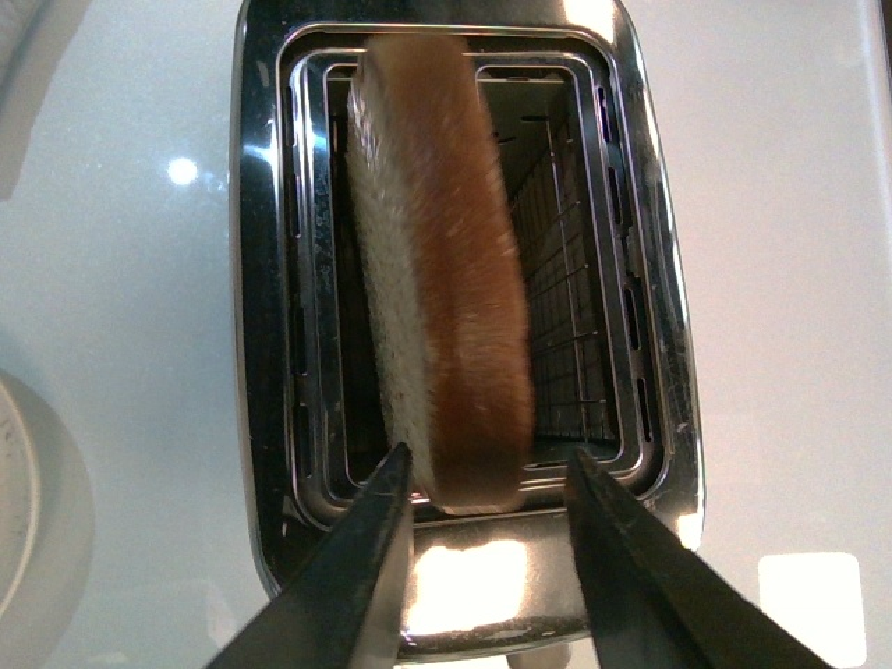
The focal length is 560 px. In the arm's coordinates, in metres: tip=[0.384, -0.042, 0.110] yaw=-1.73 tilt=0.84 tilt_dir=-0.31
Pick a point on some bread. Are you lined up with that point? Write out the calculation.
Bread: pixel (446, 279)
Spot straight below the gripper: (479, 468)
Error right in the image: about -0.009 m
Error up in the image: about 0.034 m
Image right, in the arm's axes = (cos(yaw), sin(yaw)) = (cos(-1.73), sin(-1.73)) = (-0.159, -0.987)
Image up, in the arm's axes = (-sin(yaw), cos(yaw)) = (0.987, -0.159)
Move = error right * image right + error up * image up = -0.009 * (-0.159, -0.987) + 0.034 * (0.987, -0.159) = (0.035, 0.003) m
Target = tip + move = (0.384, -0.042) + (0.035, 0.003) = (0.419, -0.039) m
Distance to move = sqrt(0.035^2 + 0.003^2) = 0.035 m
Lined up (within 0.02 m)? 0.035 >= 0.02, so no
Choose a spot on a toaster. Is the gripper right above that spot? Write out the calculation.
Toaster: pixel (272, 279)
Spot straight below the gripper: (479, 468)
Error right in the image: about -0.052 m
Error up in the image: about 0.060 m
Image right, in the arm's axes = (cos(yaw), sin(yaw)) = (cos(-1.73), sin(-1.73)) = (-0.159, -0.987)
Image up, in the arm's axes = (-sin(yaw), cos(yaw)) = (0.987, -0.159)
Move = error right * image right + error up * image up = -0.052 * (-0.159, -0.987) + 0.060 * (0.987, -0.159) = (0.067, 0.042) m
Target = tip + move = (0.384, -0.042) + (0.067, 0.042) = (0.451, 0.000) m
Distance to move = sqrt(0.067^2 + 0.042^2) = 0.079 m
Lined up (within 0.02 m)? 0.079 >= 0.02, so no
